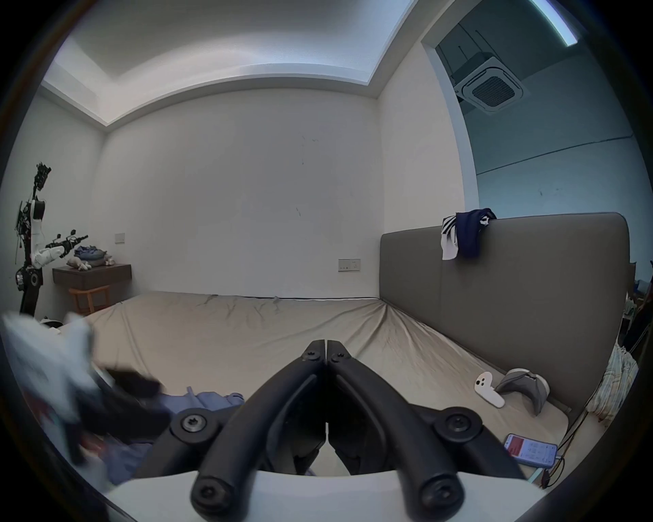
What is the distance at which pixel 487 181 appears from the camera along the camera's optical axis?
2.21m

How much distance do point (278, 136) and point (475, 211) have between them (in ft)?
4.78

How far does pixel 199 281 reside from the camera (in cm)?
131.2

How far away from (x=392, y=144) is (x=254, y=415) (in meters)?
1.63

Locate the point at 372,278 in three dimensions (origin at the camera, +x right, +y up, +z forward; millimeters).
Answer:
(367, -136, 1521)

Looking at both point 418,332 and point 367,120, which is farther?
point 367,120

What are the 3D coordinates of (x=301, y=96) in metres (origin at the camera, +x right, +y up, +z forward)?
(-0.226, 1.466, 1.295)

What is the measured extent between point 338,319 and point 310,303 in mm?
341

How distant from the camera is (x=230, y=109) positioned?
3.967 feet

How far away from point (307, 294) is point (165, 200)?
57.43 inches

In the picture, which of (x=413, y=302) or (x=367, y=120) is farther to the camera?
(x=367, y=120)

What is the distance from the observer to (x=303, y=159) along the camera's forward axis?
136.1 centimetres

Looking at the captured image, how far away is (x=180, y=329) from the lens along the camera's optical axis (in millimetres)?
705

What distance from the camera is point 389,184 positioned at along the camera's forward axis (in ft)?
4.52

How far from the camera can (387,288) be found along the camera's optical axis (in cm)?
132.8

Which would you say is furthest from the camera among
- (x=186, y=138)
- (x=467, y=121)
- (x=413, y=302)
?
(x=467, y=121)

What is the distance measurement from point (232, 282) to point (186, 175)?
0.99 meters

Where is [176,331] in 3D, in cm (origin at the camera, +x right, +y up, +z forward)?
(-70.2, -32.9, 68.3)

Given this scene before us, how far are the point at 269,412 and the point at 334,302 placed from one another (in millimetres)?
1313

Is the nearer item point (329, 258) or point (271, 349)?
point (271, 349)

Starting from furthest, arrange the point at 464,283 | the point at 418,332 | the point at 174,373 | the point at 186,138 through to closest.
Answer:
the point at 186,138 → the point at 418,332 → the point at 464,283 → the point at 174,373

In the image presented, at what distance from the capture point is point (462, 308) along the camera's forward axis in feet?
2.02

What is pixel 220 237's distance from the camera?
1.32 meters
